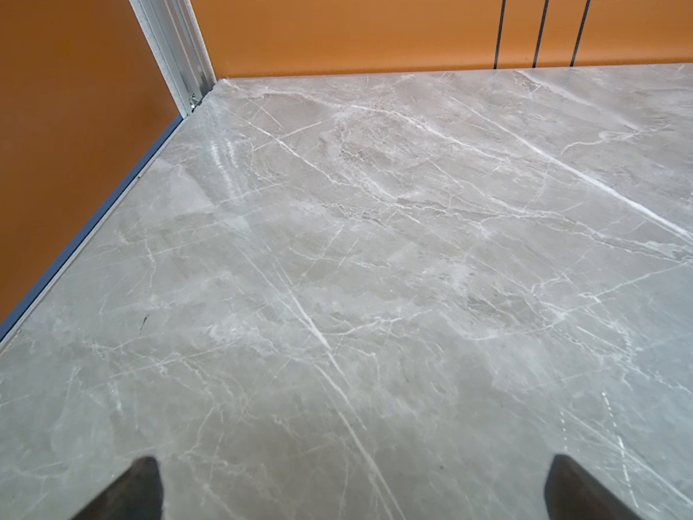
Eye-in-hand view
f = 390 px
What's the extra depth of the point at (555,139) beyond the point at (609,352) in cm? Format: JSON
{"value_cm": 10.5}

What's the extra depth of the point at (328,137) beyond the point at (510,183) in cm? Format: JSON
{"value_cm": 6.5}

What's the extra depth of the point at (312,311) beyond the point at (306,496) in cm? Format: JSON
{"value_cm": 5.6}

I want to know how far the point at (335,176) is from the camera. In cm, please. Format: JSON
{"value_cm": 29.0}

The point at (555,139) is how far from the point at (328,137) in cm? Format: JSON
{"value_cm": 17.3}

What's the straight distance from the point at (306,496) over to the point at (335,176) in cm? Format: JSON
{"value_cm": 19.5}

